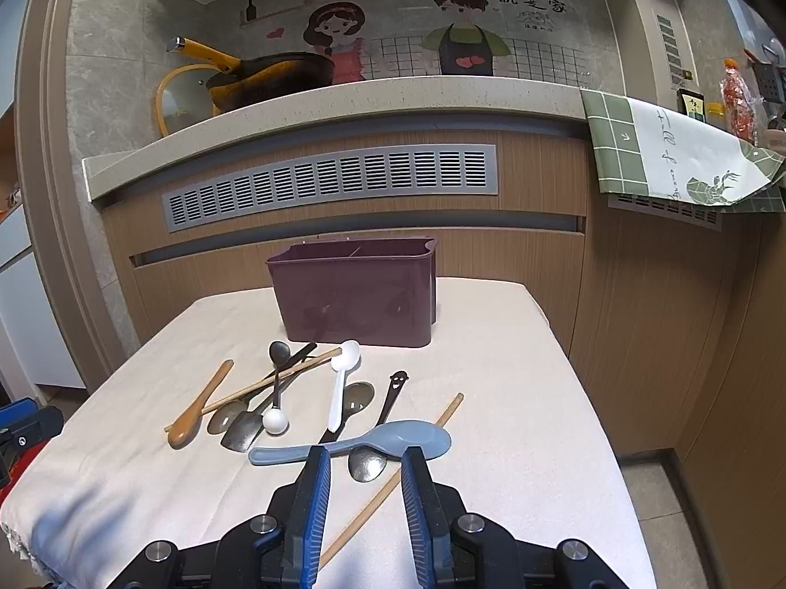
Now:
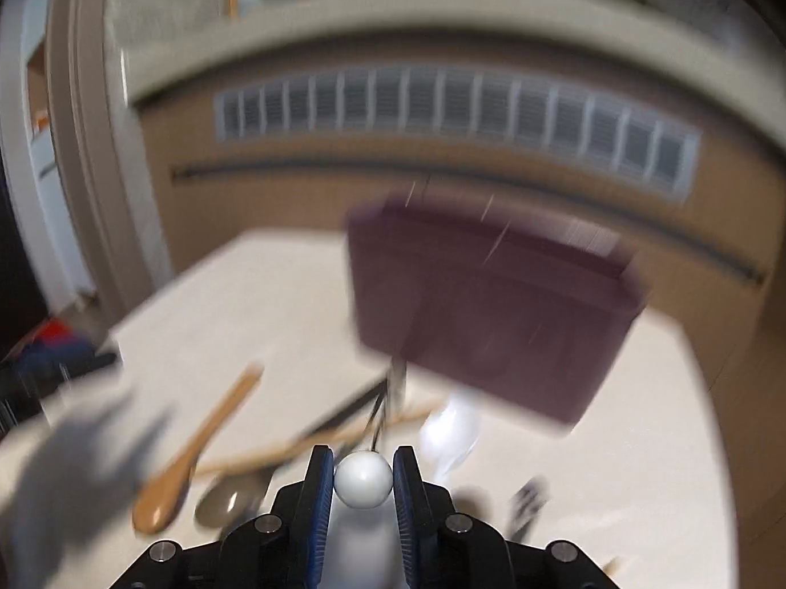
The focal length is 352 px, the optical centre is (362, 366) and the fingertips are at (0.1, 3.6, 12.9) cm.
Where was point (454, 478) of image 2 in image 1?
[349, 379]
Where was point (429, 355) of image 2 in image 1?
[333, 333]
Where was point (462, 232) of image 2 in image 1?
[337, 253]
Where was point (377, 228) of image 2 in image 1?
[284, 259]
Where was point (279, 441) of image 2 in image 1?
[251, 385]
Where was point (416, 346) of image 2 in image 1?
[324, 329]
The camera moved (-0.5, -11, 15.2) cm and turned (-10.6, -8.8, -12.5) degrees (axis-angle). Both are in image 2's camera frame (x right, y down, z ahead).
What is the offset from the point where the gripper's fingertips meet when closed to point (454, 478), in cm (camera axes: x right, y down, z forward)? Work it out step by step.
Same point in image 1: (349, 379)
Lens distortion: small
With the camera's turn undone = (349, 379) rotated by (10.6, 8.8, 12.5) degrees = (408, 317)
Parallax in y = 317 − 478 = -161 px
Pixels from centre = 317 − 366 = -49 px
Depth = (focal length × move down − pixels from centre × move ahead) / parallax = (352 × (-11) − (-49) × 15.2) / (-161) = (-3872 − (-744.8)) / (-161) = -3127.2 / (-161) = 19.4 cm
Right of the camera ≈ 5.4 cm
Down from the camera ≈ 6.5 cm
From the fingertips = (right, down, depth) − fingertips = (5.4, 6.5, 19.4) − (0.1, 3.6, 12.9) = (5.3, 2.9, 6.5) cm
Is that point where the fingertips would close? no
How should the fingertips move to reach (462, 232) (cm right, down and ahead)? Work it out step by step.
Same point in image 1: (337, 253)
Lens distortion: too large to triangulate
Estimated depth ≈ 23.5 cm
Right of the camera ≈ 7.2 cm
Down from the camera ≈ -9.7 cm
From the fingertips = (right, down, depth) − fingertips = (7.2, -9.7, 23.5) − (0.1, 3.6, 12.9) = (7.1, -13.3, 10.6) cm
Is that point where the fingertips would close? no
